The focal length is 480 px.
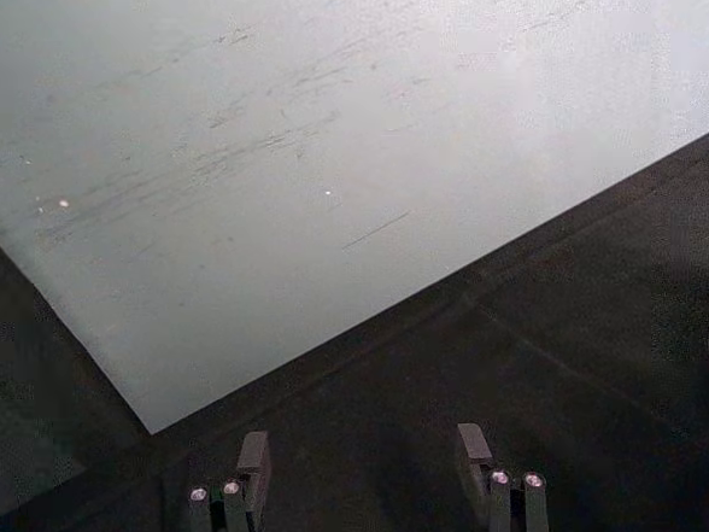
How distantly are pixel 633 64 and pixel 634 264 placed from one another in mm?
638

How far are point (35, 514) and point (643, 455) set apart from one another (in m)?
0.449

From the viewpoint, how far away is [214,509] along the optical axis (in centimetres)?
14.7

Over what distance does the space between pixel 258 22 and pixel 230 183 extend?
216 millimetres

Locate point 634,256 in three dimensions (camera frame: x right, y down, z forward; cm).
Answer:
(23.6, -0.8, 40.2)

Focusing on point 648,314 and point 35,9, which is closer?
point 648,314

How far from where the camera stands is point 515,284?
1.369 ft

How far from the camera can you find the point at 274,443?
1.168 feet

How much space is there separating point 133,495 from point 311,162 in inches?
18.86

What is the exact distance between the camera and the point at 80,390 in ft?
2.015

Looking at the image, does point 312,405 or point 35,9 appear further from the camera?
point 35,9

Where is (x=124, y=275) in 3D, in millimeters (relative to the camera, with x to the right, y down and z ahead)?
(-319, 13, 651)

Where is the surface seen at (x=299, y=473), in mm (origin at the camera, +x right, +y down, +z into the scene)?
(-37, 141, 323)

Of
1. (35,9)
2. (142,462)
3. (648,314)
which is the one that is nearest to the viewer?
(648,314)

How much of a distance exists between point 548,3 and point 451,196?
0.339m

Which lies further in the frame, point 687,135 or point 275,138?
point 687,135

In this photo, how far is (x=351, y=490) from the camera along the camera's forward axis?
299mm

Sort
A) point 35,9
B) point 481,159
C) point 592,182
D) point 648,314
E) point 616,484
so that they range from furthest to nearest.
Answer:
point 592,182 > point 481,159 > point 35,9 > point 648,314 > point 616,484

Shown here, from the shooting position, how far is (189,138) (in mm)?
624

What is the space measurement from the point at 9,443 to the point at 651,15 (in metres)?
1.168

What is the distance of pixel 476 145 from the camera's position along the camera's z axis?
783mm

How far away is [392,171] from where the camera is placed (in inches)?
29.30

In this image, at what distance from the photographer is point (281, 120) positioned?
660 mm
